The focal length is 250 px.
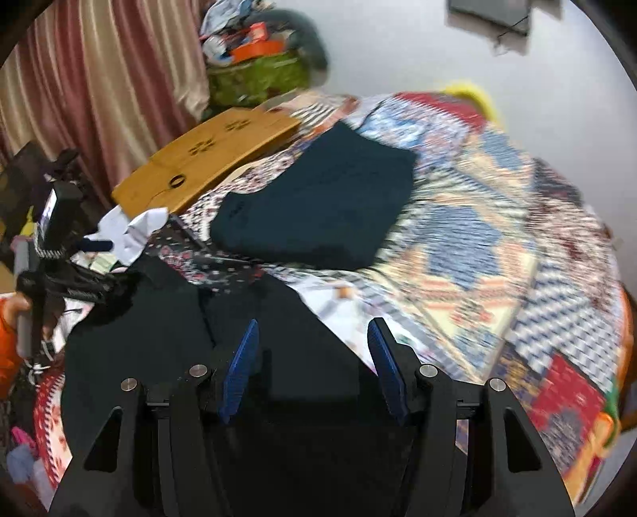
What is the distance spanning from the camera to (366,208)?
0.963 ft

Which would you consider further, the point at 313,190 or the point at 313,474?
the point at 313,190

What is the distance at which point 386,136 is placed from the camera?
452mm

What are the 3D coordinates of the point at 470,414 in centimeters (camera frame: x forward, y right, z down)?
(5.8, 5.3, 5.0)

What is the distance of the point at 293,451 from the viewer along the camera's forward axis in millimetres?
116

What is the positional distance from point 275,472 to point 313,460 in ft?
0.081

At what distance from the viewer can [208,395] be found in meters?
0.066

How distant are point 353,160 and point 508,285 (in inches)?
12.11

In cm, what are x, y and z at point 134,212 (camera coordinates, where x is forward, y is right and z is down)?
(45.7, -41.1, -12.0)

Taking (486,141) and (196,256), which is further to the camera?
(486,141)

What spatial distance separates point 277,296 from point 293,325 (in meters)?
0.029

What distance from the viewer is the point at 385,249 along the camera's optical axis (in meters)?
0.242

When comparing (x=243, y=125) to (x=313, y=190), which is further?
(x=243, y=125)

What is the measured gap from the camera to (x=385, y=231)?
10.06 inches

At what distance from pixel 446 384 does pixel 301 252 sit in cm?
22.4

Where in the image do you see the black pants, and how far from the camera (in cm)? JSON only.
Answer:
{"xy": [167, 358], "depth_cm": 15.5}

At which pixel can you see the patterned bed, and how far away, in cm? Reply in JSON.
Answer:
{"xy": [477, 247], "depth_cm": 23.0}

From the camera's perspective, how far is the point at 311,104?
2.484ft

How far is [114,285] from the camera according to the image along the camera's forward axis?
19.3 centimetres
